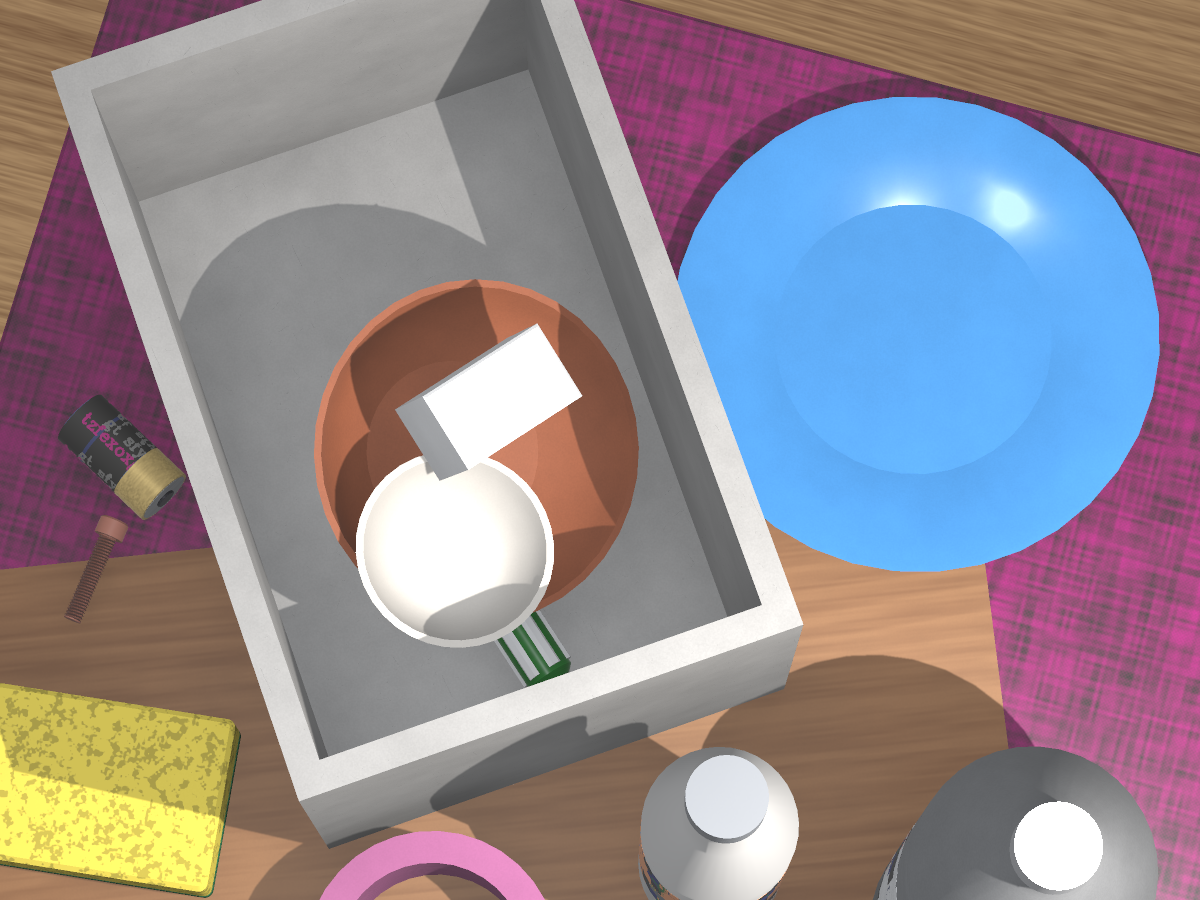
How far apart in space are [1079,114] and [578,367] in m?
0.84

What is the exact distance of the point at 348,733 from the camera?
5.594ft

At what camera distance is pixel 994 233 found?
1.75 metres

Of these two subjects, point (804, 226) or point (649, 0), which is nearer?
point (804, 226)

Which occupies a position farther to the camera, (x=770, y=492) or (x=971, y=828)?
(x=770, y=492)

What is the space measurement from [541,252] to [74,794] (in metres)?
0.30

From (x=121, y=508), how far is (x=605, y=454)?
0.21 m

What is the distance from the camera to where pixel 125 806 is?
1672 mm

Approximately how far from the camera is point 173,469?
1710mm

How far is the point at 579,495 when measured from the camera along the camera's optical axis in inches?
66.96

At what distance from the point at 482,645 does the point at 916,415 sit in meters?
0.21

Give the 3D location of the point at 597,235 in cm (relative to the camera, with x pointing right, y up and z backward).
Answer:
(-0.1, 8.9, -170.4)

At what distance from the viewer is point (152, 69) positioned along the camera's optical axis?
1.59 metres

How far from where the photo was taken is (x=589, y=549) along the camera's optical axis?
1.69 m

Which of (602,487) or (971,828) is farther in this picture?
(602,487)

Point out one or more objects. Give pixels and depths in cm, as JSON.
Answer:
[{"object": "bolt", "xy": [95, 564], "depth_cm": 171.3}, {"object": "bottle", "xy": [1026, 835], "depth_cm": 138.8}]

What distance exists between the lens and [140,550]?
67.87 inches

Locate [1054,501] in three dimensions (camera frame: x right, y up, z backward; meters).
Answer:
(0.189, -0.021, -1.712)
